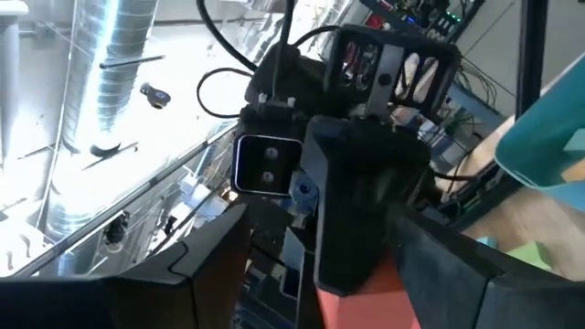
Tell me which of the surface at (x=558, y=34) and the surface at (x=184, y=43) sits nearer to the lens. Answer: the surface at (x=558, y=34)
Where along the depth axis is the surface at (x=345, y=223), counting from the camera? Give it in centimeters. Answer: 11 centimetres
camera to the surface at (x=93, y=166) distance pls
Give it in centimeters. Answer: 320 centimetres
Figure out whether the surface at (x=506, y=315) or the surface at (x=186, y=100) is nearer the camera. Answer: the surface at (x=506, y=315)
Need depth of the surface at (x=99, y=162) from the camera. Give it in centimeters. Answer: 323 centimetres
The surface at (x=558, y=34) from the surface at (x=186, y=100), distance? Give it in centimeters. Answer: 408 centimetres
